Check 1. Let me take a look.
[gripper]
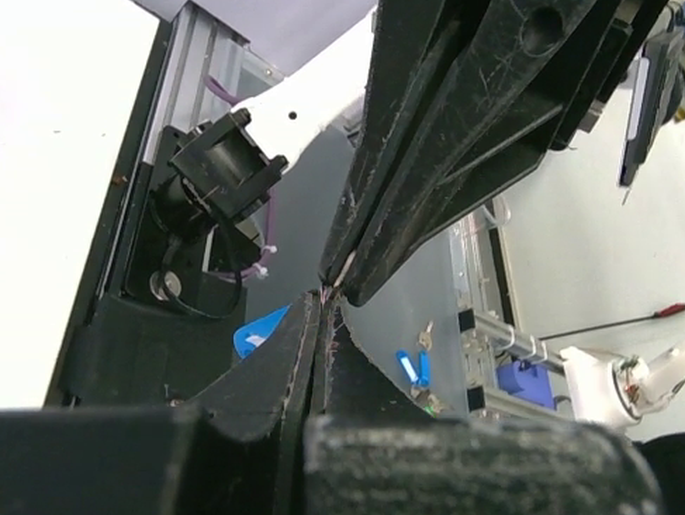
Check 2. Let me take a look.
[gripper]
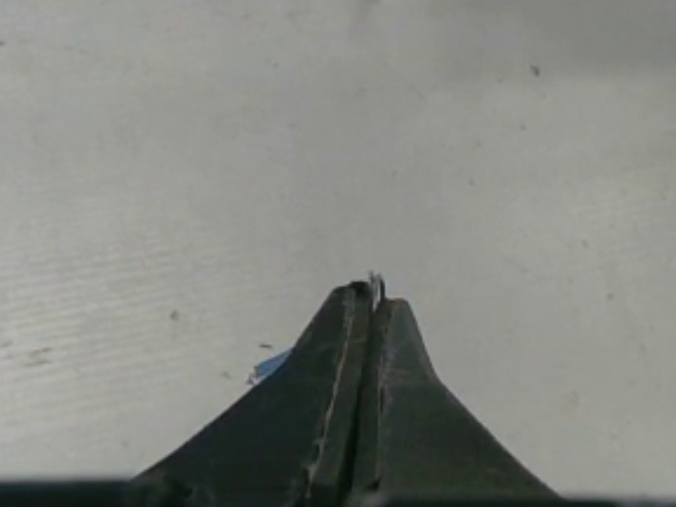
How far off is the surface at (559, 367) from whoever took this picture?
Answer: About 40.8 cm
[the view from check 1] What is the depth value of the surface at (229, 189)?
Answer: About 44.5 cm
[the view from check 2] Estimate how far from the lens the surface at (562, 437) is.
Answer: About 40.2 cm
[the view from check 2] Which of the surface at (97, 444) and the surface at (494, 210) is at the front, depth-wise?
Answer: The surface at (97, 444)
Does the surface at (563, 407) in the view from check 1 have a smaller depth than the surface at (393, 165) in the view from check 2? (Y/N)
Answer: N
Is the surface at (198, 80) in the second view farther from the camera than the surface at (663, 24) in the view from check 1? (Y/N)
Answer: N
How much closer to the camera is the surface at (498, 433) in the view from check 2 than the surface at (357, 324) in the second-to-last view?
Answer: 27.8 cm
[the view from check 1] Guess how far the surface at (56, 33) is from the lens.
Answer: About 53.1 cm
